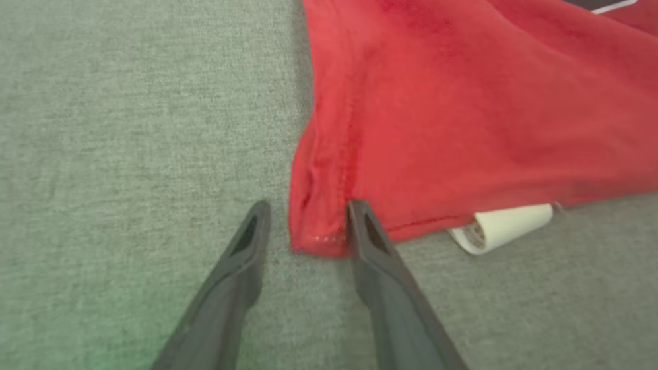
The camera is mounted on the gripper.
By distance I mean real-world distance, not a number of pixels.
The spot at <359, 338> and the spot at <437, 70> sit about 4.6 in from each other.
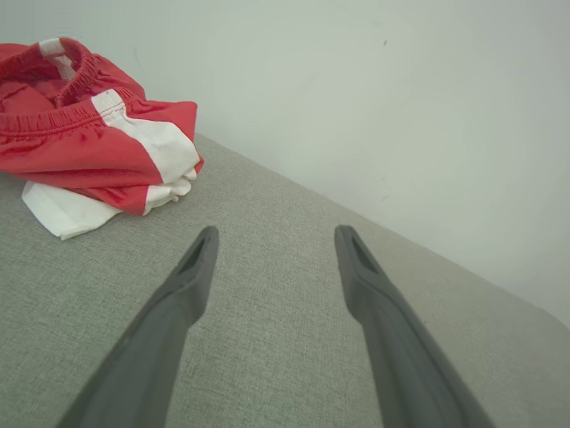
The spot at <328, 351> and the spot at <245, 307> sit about 3.1 in from each other.
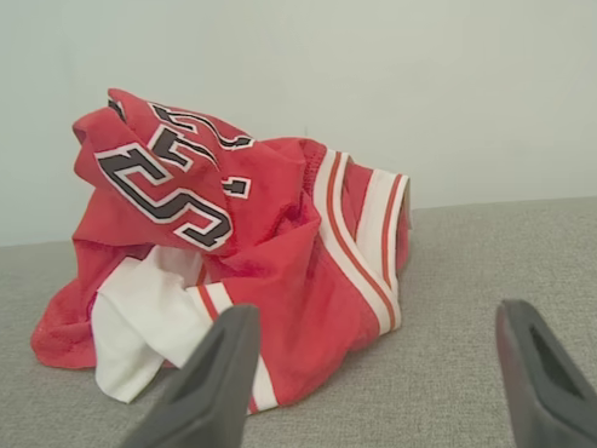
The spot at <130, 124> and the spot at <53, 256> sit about 10.6 in from each other.
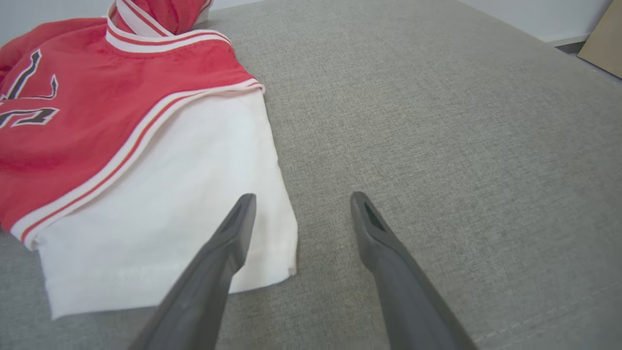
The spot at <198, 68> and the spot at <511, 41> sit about 9.9 in from each other.
